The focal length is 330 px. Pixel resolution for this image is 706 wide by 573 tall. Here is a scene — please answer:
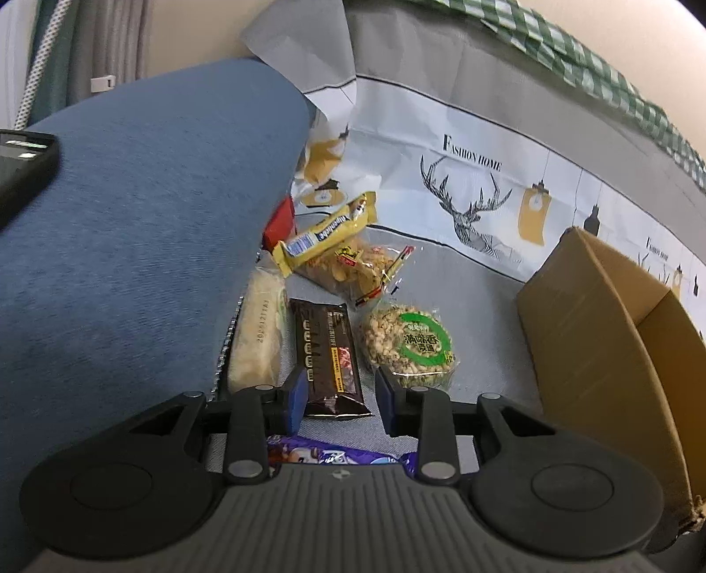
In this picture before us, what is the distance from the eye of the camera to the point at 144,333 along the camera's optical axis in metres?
0.10

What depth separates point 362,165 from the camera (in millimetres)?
495

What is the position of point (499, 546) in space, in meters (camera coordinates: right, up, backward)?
(0.026, -0.042, -0.038)

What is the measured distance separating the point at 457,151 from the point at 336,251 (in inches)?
13.48

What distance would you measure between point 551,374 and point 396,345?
0.593 feet

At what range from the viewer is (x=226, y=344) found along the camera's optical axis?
0.20 m

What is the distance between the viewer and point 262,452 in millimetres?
66

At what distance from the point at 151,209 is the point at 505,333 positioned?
353 millimetres

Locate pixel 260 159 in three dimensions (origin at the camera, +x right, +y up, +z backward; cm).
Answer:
(-6.1, 10.0, -22.2)

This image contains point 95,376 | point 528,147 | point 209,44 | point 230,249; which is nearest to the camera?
point 95,376

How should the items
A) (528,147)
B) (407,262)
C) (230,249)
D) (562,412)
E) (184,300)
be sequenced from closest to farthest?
1. (184,300)
2. (230,249)
3. (562,412)
4. (407,262)
5. (528,147)

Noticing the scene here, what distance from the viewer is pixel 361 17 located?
37.2cm

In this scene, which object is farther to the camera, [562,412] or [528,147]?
[528,147]

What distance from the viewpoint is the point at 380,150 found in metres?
0.48

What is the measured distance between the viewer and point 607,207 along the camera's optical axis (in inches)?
20.41

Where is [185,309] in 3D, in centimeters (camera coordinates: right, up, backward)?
(-6.3, -0.6, -12.0)

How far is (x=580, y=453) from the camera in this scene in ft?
0.18

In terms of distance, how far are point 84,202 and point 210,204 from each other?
69mm

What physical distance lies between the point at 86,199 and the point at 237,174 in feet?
0.35

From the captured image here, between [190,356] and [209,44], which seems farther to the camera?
[209,44]

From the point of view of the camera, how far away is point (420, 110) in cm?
45.0

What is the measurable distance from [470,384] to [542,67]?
555 millimetres
